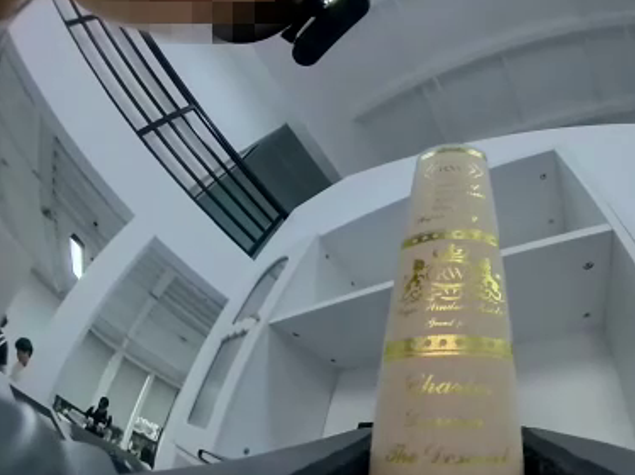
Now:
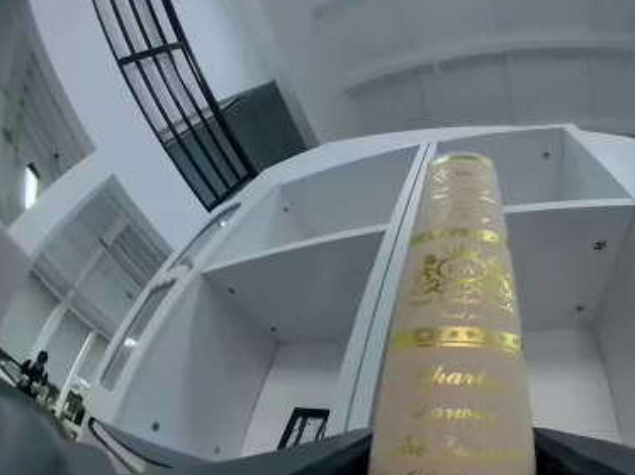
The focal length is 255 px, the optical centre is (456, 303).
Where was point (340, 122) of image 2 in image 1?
[356, 152]
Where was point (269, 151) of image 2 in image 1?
[294, 190]
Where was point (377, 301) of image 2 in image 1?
hidden
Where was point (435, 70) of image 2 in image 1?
[436, 85]
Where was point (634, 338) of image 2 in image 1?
[629, 340]
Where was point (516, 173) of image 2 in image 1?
[521, 196]
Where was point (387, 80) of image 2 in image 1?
[393, 104]
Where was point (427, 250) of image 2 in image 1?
moved
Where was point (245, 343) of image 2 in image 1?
[311, 375]
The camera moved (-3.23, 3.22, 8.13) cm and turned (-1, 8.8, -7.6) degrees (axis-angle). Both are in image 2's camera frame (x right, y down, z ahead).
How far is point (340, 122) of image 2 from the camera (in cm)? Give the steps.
In image 1: (356, 152)
Lens distortion: too large to triangulate
Estimated depth: about 302.5 cm
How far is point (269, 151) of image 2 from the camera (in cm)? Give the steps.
In image 1: (294, 190)
Lens distortion: too large to triangulate
Estimated depth: about 308.8 cm
